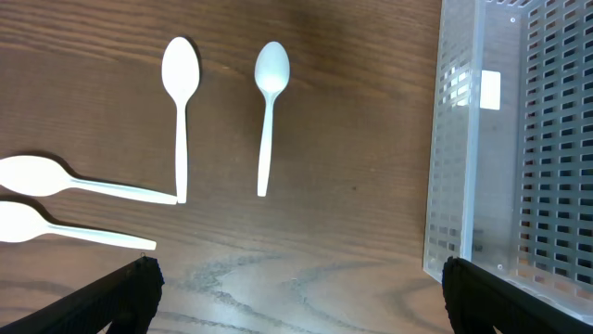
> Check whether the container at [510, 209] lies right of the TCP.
yep
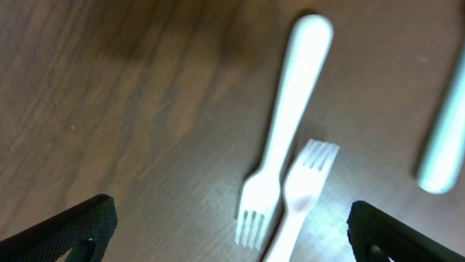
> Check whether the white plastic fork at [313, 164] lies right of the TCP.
yep
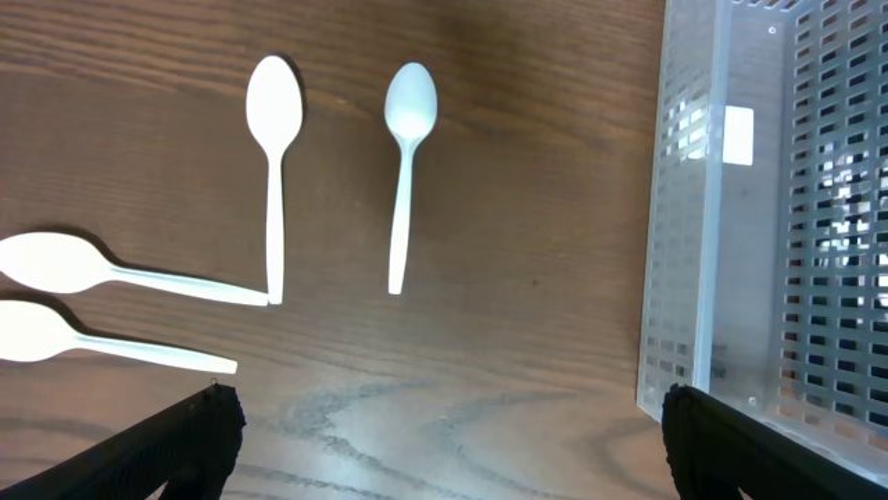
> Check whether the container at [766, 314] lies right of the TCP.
yep
